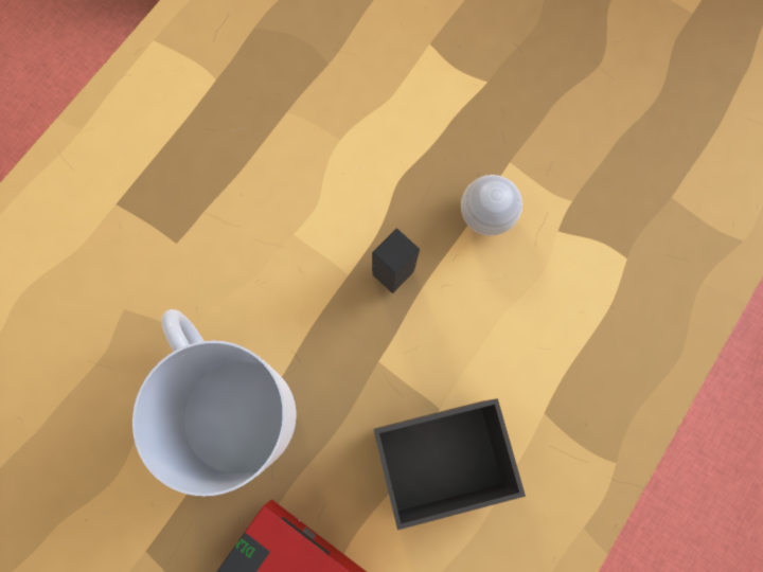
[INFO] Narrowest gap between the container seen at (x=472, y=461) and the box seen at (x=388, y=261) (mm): 88
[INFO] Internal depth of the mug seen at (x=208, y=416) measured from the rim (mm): 76
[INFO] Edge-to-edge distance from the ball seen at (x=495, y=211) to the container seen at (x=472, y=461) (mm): 114
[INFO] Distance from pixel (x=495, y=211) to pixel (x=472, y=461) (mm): 169
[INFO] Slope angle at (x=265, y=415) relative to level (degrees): 0
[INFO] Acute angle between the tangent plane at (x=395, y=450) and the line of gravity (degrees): 90
